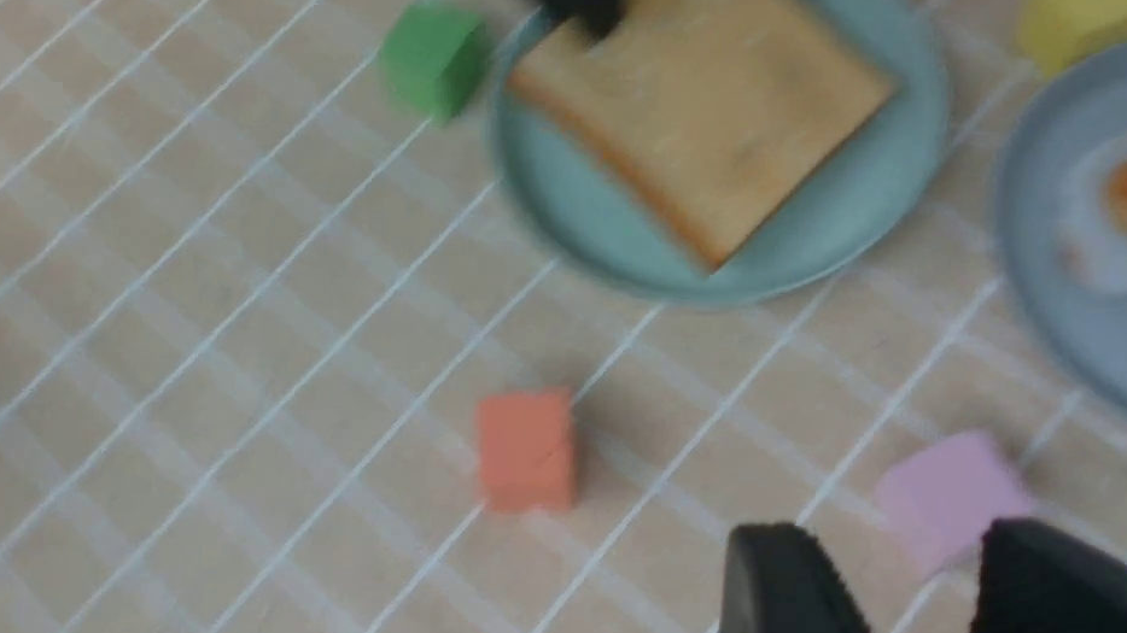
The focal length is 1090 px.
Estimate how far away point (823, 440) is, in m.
0.42
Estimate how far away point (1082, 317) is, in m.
0.42
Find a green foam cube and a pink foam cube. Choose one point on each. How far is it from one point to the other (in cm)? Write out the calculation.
Green foam cube: pixel (437, 41), depth ≈ 49.4 cm
Pink foam cube: pixel (952, 490), depth ≈ 37.3 cm
Offset in the image plane ≈ 25.6 cm
Depth offset = 49.4 - 37.3 = 12.1 cm
Distance = √(offset in the image plane² + depth offset²) = √(25.6² + 12.1²) = 28.3 cm
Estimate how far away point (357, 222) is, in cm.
50.3
